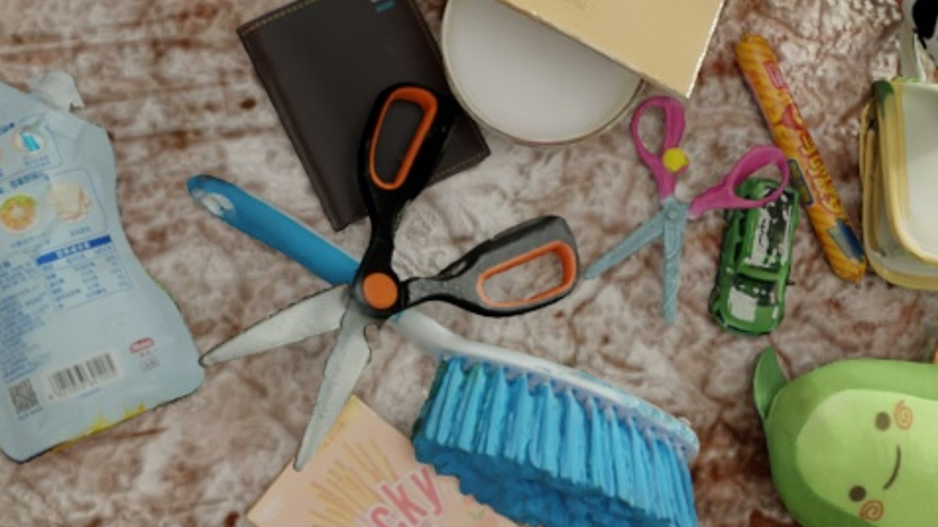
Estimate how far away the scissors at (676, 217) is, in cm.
100.4
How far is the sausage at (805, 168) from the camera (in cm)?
103.7
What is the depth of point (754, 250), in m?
1.001
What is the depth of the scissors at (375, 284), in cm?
92.7
